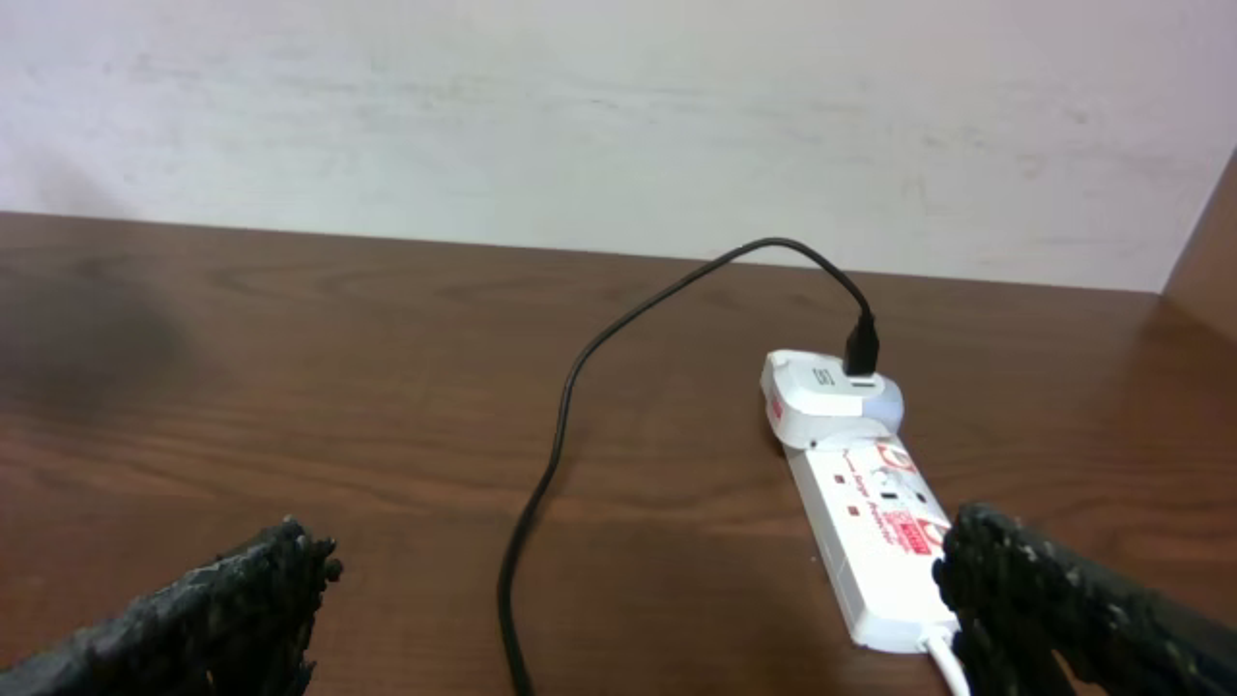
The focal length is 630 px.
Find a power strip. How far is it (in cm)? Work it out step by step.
Position in the image: (878, 519)
Opposite edges: (814, 353), (927, 650)
Size in pixels = √((927 - 814)² + (650 - 353)²) = 318 px
True size ≈ 15.6 cm
Distance = focal length · true size / size in pixels = 630 · 15.6 / 318 = 30.9 cm
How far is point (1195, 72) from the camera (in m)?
0.524
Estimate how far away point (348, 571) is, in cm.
28.5
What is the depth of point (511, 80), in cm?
53.4
